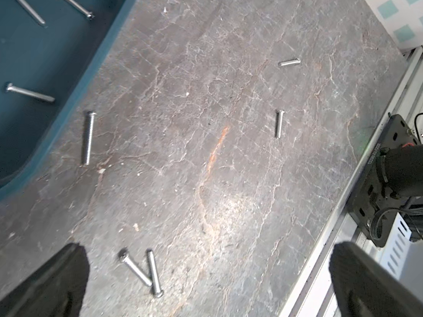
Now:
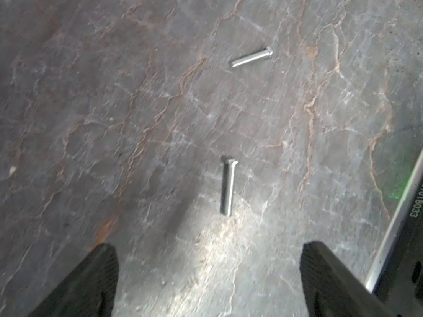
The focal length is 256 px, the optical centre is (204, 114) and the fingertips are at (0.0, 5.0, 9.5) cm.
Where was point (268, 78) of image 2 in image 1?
[296, 76]
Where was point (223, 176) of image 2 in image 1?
[276, 119]
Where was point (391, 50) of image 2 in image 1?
[359, 74]
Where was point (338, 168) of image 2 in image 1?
[330, 129]
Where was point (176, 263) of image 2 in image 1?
[255, 155]
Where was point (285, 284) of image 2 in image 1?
[304, 180]
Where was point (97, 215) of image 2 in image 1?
[221, 123]
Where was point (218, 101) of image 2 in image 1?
[273, 82]
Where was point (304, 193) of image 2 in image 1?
[313, 138]
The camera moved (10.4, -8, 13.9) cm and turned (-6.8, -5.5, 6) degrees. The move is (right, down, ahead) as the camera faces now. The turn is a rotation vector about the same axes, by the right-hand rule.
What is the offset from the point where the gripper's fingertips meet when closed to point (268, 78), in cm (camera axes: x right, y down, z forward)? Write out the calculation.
In image 1: (296, 76)
Lens distortion: small
With the camera's turn undone = (296, 76) rotated by (6.8, 5.5, -6) degrees = (321, 31)
Disparity in x = 321 - 268 = 53 px
Pixels from centre = 321 - 204 = 117 px
Depth = (focal length * move right - pixels from centre * move ahead) / disparity = (256 * 10.4 - 117 * 13.9) / 53 = (2662.4 - 1626.3) / 53 = 1036.1 / 53 = 19.5 cm
Right of the camera: about 4.8 cm
Down from the camera: about -2.5 cm
From the fingertips = (right, down, depth) - fingertips = (4.8, -2.5, 19.5) - (0.0, 5.0, 9.5) = (4.8, -7.5, 10.0) cm
Is that point where the fingertips would close? no
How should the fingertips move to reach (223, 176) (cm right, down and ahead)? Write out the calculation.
In image 1: (276, 119)
Lens distortion: small
With the camera's turn undone = (276, 119) rotated by (6.8, 5.5, -6) degrees = (302, 79)
Disparity in y = 79 - 176 = -97 px
Pixels from centre = 79 - 114 = -35 px
Depth = (focal length * move down - pixels from centre * move ahead) / disparity = (256 * (-8) - (-35) * 13.9) / (-97) = (-2048 - (-486.5)) / (-97) = -1561.5 / (-97) = 16.1 cm
Right of the camera: about 1.2 cm
Down from the camera: about 3.7 cm
From the fingertips = (right, down, depth) - fingertips = (1.2, 3.7, 16.1) - (0.0, 5.0, 9.5) = (1.2, -1.3, 6.6) cm
Is that point where the fingertips would close? no
